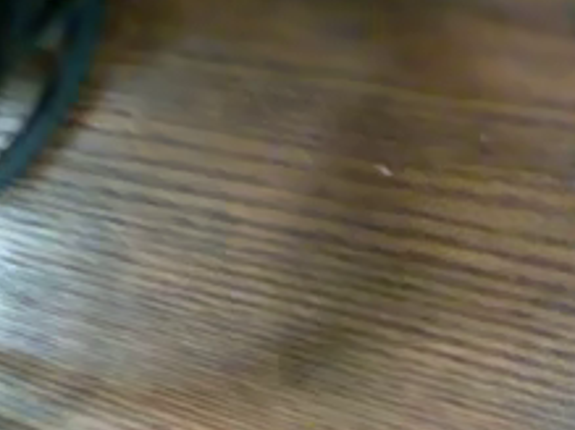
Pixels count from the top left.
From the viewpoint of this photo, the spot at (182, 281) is 115 mm away.
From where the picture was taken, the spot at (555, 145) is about 95 mm away.
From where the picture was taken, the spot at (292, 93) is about 101 mm away.
